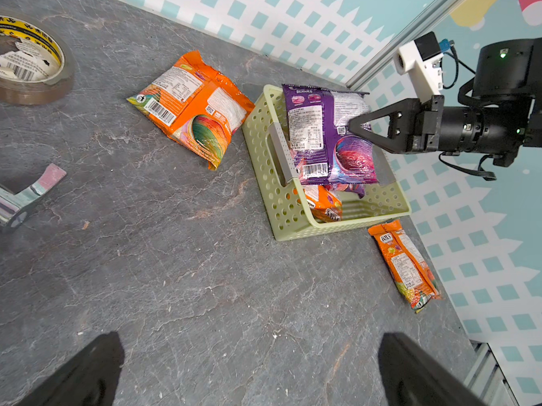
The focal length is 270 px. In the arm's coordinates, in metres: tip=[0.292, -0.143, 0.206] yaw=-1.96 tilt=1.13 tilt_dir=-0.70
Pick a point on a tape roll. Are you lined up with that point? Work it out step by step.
Tape roll: at (13, 91)
Spot straight below the gripper: (123, 371)
Gap right in the picture ≈ -0.154 m
Gap up in the picture ≈ 0.211 m
Picture right, in the arm's axes = (cos(yaw), sin(yaw)) = (cos(-1.96), sin(-1.96)) = (-0.379, -0.925)
Picture up, in the arm's axes = (-sin(yaw), cos(yaw)) = (0.925, -0.379)
Move = gap right × picture right + gap up × picture up = -0.154 × (-0.379, -0.925) + 0.211 × (0.925, -0.379) = (0.254, 0.062) m
Target = tip + move = (0.292, -0.143) + (0.254, 0.062) = (0.546, -0.081) m
Length of the move = √(0.254² + 0.062²) = 0.261 m
Lined up (within 0.02 m)? 0.261 ≥ 0.02, so no
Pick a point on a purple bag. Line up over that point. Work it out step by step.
Purple bag: at (332, 155)
Spot straight below the gripper: (123, 371)
Gap right in the picture ≈ 0.210 m
Gap up in the picture ≈ 0.252 m
Picture right, in the arm's axes = (cos(yaw), sin(yaw)) = (cos(-1.96), sin(-1.96)) = (-0.379, -0.925)
Picture up, in the arm's axes = (-sin(yaw), cos(yaw)) = (0.925, -0.379)
Move = gap right × picture right + gap up × picture up = 0.210 × (-0.379, -0.925) + 0.252 × (0.925, -0.379) = (0.154, -0.290) m
Target = tip + move = (0.292, -0.143) + (0.154, -0.290) = (0.446, -0.433) m
Length of the move = √(0.154² + (-0.290)²) = 0.328 m
Lined up already (within 0.02 m)? 0.328 ≥ 0.02, so no
